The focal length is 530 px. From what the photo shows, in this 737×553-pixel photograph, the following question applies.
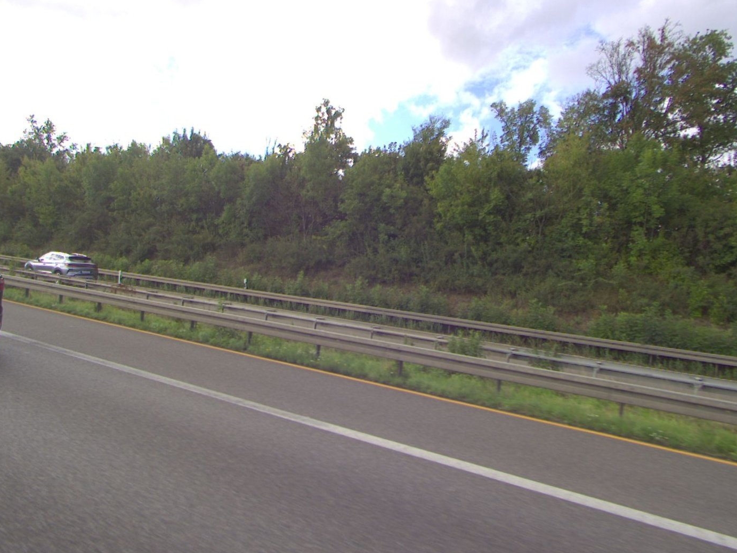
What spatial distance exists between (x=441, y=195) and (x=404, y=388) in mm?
21381

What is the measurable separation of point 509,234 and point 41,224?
1630 inches

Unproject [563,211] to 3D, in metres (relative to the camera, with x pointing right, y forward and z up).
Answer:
(9.31, 25.90, 2.96)

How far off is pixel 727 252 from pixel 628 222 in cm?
449

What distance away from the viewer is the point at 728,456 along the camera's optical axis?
759cm

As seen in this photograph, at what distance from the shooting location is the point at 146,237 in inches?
1392

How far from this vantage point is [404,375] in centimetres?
1062

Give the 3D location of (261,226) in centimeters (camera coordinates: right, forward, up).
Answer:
(-716, 3491, 317)

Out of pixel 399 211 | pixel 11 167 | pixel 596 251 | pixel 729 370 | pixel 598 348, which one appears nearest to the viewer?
pixel 729 370

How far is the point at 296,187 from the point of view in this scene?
35.6 meters

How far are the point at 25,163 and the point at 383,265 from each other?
43.0 metres

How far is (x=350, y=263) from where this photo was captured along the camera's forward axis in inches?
1206

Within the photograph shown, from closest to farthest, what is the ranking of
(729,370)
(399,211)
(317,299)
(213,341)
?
(213,341)
(729,370)
(317,299)
(399,211)

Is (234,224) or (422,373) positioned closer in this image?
(422,373)

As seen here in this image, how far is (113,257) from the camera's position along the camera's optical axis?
38927 mm

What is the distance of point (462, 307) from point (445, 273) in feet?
11.4

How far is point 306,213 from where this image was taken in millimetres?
34893

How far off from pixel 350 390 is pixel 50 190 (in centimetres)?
4929

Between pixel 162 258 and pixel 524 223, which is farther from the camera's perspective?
pixel 162 258

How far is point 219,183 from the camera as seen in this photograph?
118ft

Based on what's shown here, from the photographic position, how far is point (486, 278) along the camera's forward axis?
25897mm

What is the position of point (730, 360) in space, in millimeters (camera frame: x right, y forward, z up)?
(12591, 18923, -2818)

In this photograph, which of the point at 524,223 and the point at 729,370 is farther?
the point at 524,223
